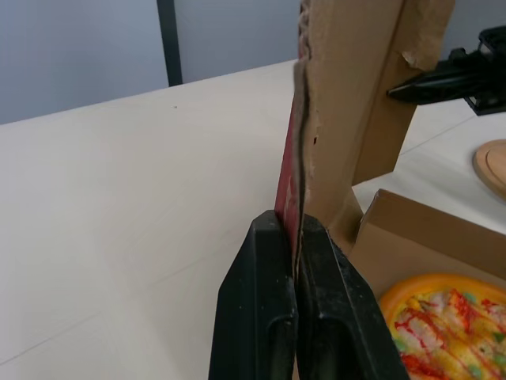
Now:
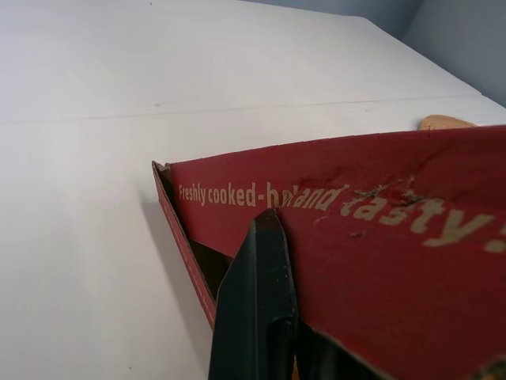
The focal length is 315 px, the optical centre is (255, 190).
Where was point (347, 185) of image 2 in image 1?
moved
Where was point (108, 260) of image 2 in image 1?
out of view
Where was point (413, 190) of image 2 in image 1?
moved
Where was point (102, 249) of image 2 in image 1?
out of view
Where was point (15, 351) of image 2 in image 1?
out of view
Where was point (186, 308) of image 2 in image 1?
out of view
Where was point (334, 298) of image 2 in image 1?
on the gripper
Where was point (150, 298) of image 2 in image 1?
out of view
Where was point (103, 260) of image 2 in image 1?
out of view
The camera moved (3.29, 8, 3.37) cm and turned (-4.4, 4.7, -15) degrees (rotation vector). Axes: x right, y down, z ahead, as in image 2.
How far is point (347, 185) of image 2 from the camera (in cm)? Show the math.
Same point in image 1: it moved, so can't triangulate
Depth ≈ 7.5 cm
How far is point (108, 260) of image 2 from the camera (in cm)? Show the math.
Same point in image 1: out of view, so can't triangulate
Depth ≈ 19.1 cm
